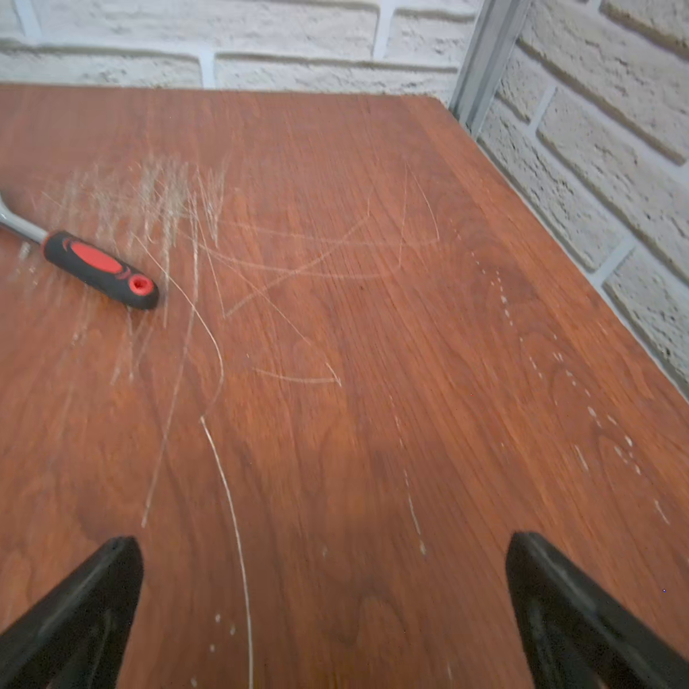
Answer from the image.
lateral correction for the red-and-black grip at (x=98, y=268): left
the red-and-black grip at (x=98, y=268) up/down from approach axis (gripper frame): 3.3cm up
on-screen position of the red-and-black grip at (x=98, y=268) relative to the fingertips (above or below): above
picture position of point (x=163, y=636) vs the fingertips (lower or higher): lower
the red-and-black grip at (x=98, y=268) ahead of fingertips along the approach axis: 12.0cm
